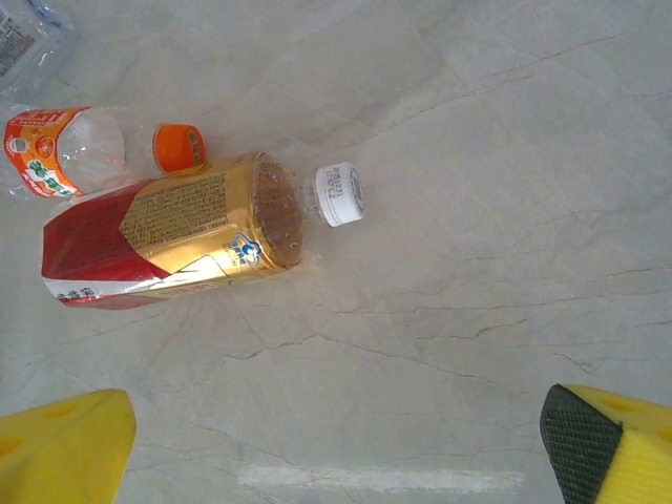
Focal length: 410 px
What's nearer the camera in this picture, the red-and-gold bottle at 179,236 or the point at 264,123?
red-and-gold bottle at 179,236

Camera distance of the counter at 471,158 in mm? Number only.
225

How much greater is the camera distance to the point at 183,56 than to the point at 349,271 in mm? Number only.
39

